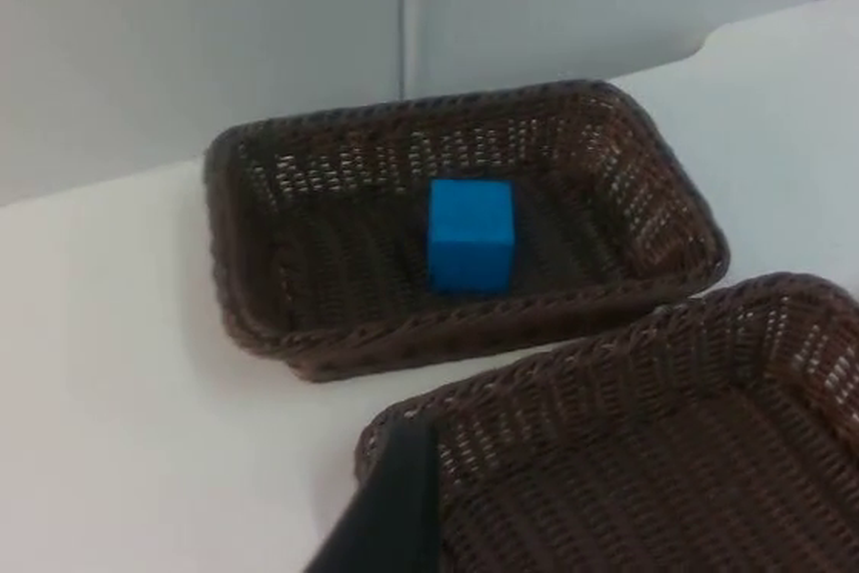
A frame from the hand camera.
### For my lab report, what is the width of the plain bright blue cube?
about 1.9 inches

